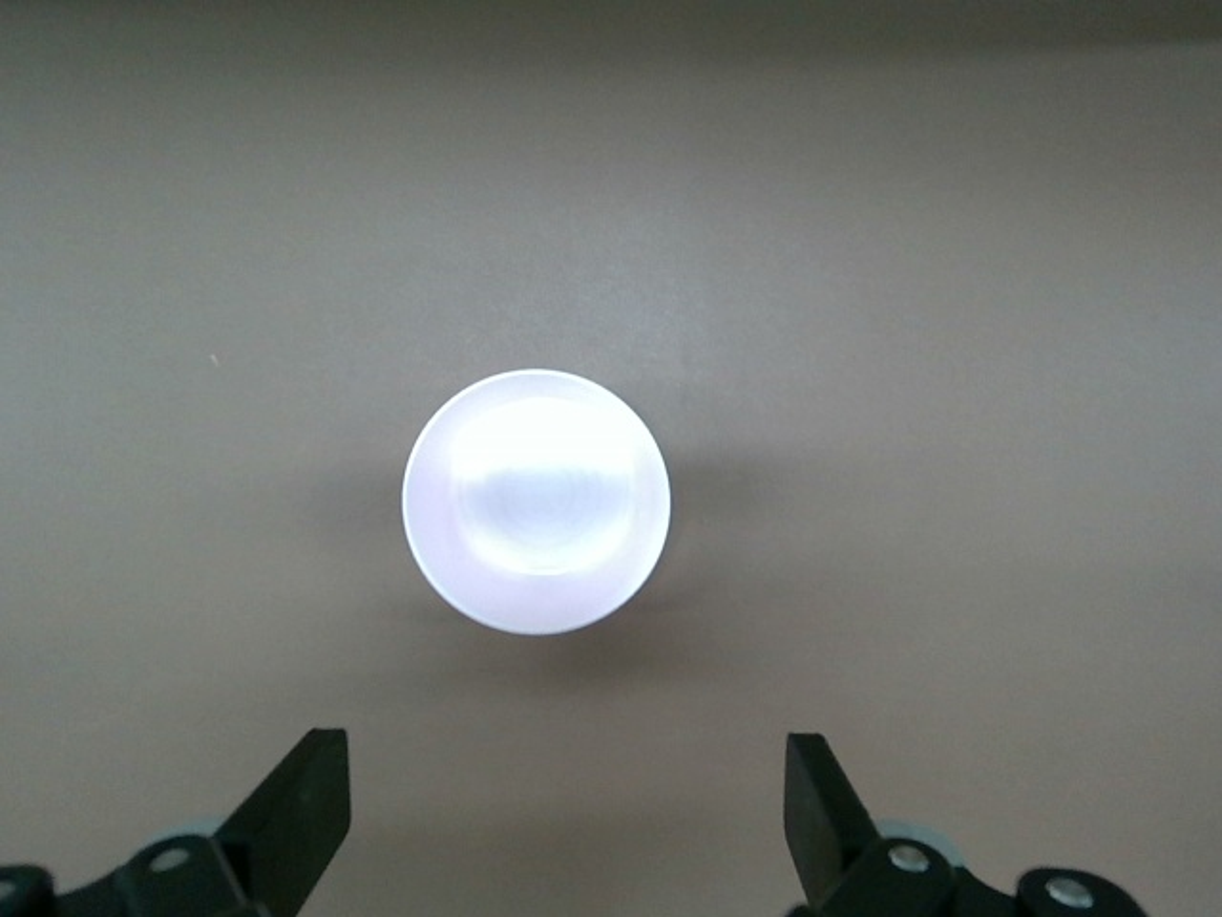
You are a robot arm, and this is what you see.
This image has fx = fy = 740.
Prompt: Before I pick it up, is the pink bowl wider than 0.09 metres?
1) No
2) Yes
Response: 2)

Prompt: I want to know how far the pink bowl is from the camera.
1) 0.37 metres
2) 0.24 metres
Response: 1)

